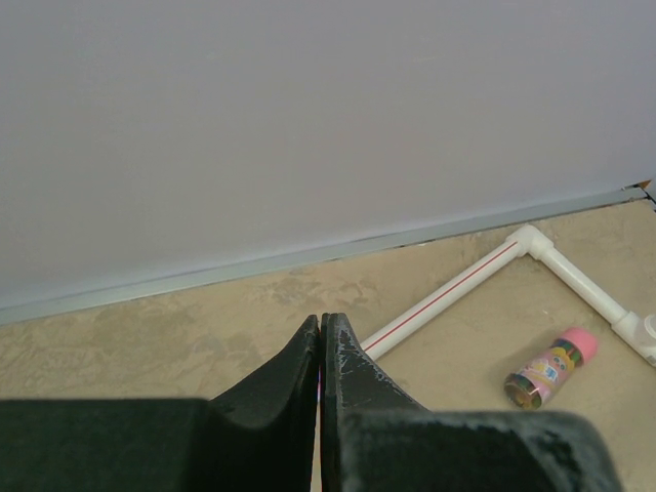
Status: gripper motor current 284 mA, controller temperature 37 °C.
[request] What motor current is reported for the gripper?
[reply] 284 mA
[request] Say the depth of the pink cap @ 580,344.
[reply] 49.1 cm.
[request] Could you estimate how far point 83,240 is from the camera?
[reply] 48.9 cm.
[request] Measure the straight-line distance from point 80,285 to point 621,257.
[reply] 73.0 cm.
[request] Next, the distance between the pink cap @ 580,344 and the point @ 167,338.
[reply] 47.7 cm.
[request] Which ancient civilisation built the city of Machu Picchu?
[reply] The Inca civilisation
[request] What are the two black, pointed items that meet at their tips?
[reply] They are the fingers of the gripper.
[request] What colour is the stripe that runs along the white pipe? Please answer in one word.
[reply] Red
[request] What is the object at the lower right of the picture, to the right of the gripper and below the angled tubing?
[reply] It is a small clear bottle with a colourful label and a pink lid.
